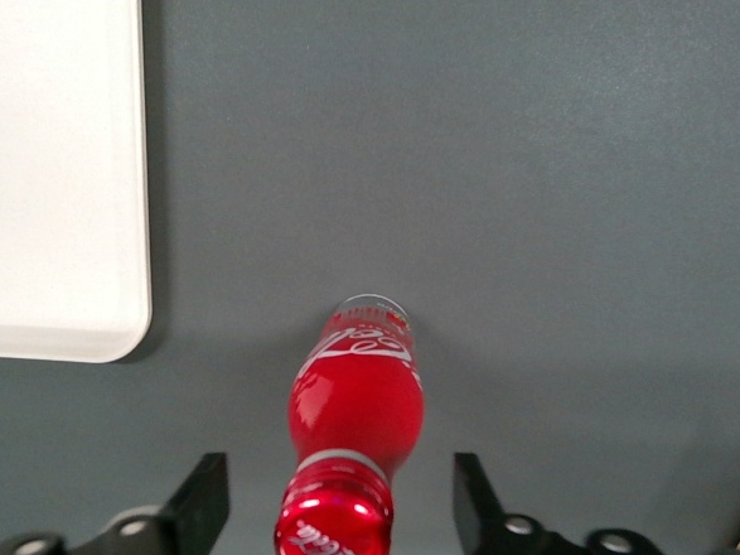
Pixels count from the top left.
forward gap from the gripper tips along the gripper's pointing direction to the small slim all-red coke bottle at column 357, row 397: 11 millimeters
alignment offset from the gripper axis to the small slim all-red coke bottle at column 357, row 397: right 7 millimeters and up 20 millimeters
